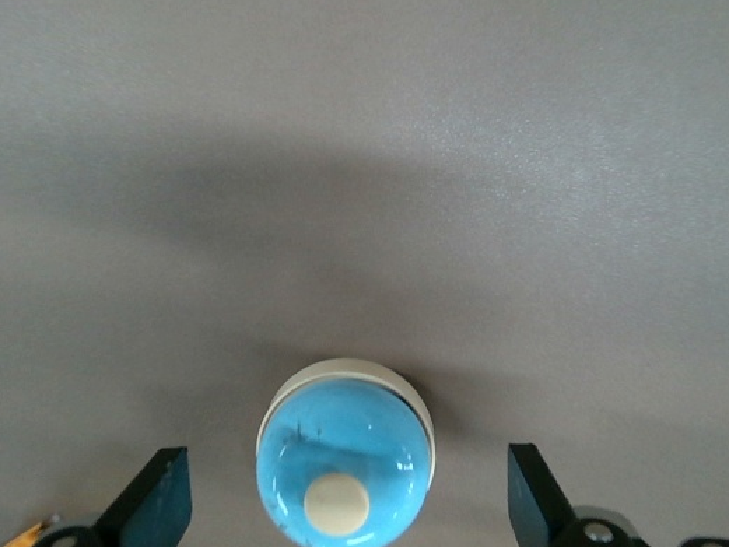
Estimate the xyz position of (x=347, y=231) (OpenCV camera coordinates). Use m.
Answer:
(-0.006, -0.015, 0.194)

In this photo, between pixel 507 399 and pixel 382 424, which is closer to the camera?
pixel 382 424

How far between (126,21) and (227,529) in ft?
0.64

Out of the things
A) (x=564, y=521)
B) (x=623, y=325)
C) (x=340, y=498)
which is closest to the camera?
(x=564, y=521)

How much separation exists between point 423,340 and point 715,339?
0.10 metres

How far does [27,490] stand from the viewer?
223mm

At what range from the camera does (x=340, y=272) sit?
0.20 metres

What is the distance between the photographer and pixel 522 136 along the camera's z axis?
18.3cm

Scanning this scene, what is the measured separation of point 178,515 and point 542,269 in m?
0.14

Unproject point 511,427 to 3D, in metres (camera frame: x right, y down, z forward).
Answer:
(0.055, 0.057, 0.201)

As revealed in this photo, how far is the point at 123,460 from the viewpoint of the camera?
0.22 meters

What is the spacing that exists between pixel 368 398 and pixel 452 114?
10.0 cm

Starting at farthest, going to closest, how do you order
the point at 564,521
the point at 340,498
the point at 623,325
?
the point at 623,325
the point at 340,498
the point at 564,521

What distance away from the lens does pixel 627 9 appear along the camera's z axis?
0.17 metres

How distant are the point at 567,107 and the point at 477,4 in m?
0.05

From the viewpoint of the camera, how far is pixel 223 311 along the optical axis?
0.20 meters

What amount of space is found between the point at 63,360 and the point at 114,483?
53mm

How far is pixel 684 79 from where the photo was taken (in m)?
0.17

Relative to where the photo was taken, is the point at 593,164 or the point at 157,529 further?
the point at 593,164

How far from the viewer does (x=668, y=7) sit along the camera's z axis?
6.74 inches

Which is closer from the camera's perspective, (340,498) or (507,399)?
(340,498)

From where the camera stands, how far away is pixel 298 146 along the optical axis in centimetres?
19.0

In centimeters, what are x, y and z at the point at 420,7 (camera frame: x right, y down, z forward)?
(1.9, -8.9, 17.8)
